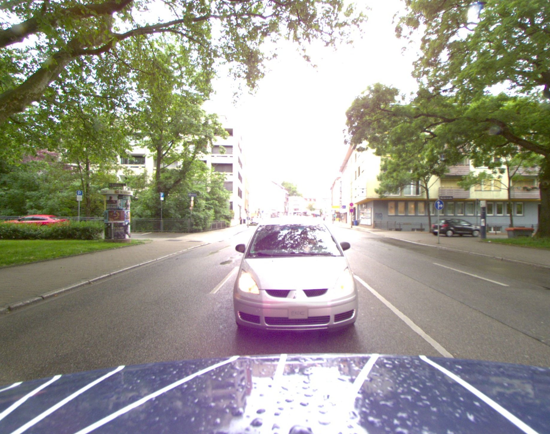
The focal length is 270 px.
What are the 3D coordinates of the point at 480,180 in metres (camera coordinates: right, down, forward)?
(22.20, -3.95, 28.26)

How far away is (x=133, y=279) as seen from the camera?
7.69m

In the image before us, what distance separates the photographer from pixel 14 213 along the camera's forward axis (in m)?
25.0

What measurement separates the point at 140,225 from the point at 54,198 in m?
9.87

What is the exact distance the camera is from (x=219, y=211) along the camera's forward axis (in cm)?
3316

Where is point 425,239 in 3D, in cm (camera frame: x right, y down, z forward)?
(1131, 166, 1979)

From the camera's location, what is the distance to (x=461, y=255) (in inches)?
466

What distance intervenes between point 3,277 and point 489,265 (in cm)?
1497

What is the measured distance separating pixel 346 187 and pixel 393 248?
53.4 meters

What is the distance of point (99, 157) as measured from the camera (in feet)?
65.7

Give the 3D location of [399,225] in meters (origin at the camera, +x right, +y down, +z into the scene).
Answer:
(16.18, 1.02, 34.16)

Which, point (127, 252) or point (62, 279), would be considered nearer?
point (62, 279)

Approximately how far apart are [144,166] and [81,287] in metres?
37.3

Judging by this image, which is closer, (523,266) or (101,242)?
(523,266)

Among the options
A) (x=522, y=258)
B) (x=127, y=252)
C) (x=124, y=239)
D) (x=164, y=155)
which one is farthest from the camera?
(x=164, y=155)

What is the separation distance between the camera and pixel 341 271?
3744mm

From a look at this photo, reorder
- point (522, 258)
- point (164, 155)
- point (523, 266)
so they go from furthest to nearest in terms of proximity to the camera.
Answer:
point (164, 155) → point (522, 258) → point (523, 266)

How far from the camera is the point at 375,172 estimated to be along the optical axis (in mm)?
33077

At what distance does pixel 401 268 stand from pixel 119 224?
13420mm

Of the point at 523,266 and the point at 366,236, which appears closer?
the point at 523,266

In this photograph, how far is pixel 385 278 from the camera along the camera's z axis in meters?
7.01

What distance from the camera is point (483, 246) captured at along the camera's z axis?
1387cm

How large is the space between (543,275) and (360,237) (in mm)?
12848
